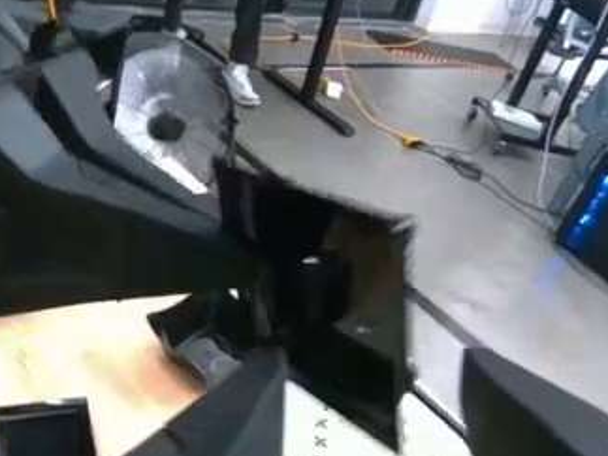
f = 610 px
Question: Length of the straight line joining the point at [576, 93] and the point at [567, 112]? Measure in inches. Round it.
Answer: 4 inches

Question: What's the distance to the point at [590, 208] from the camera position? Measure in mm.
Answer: 2704 millimetres

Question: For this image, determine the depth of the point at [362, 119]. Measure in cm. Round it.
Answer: 343 centimetres

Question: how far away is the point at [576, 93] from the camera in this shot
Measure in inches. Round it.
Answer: 134 inches

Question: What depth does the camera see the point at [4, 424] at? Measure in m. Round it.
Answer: 0.40 metres

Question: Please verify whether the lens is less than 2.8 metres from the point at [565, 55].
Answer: no

